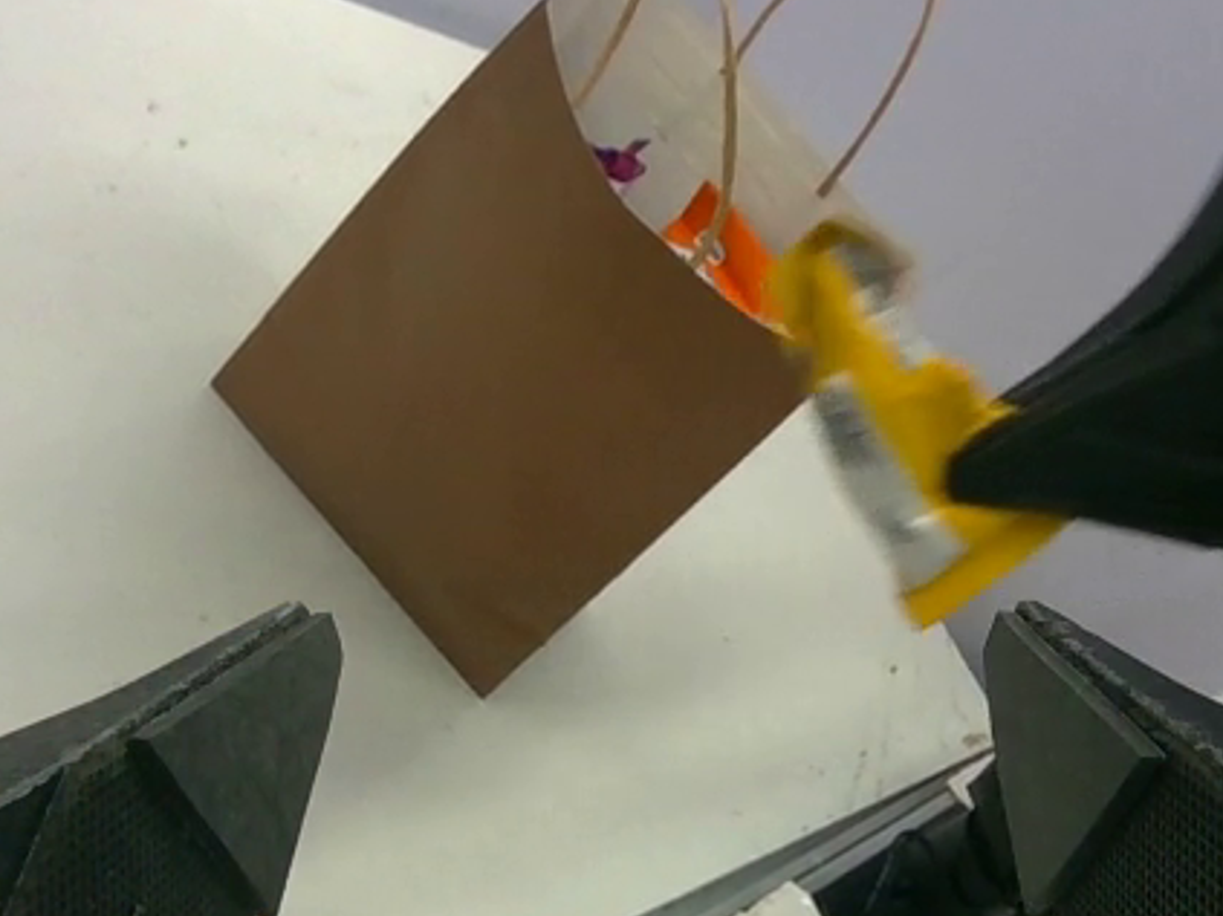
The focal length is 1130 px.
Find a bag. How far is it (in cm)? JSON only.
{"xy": [501, 385], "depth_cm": 46.8}
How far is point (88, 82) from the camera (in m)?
0.617
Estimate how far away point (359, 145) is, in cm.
75.7
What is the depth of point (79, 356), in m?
0.513
